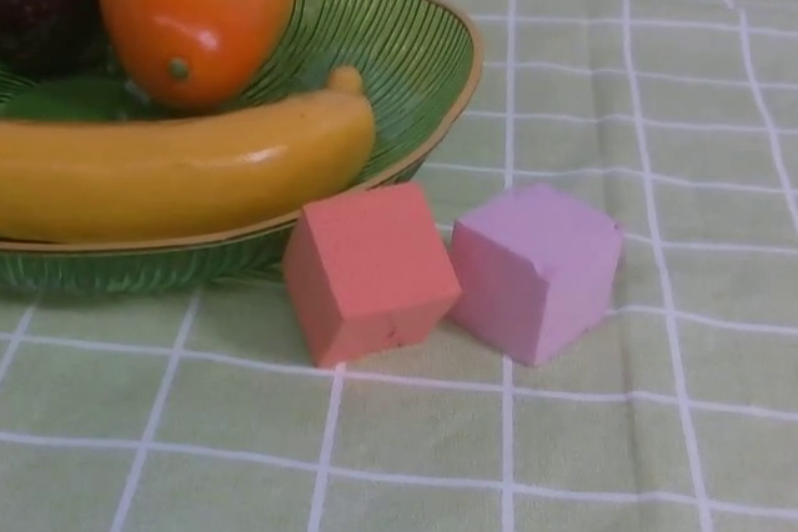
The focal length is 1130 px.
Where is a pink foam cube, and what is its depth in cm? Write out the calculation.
Position in the image: (536, 246)
Edges: (488, 344), (571, 197)
Span in pixels = √((571 - 488)² + (344 - 197)²) = 169 px
Actual span ≈ 4.7 cm
Distance = focal length · actual span / span in pixels = 1130 · 4.7 / 169 = 31.4 cm
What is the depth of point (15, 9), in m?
0.40
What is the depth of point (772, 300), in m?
0.35
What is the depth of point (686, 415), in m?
0.31
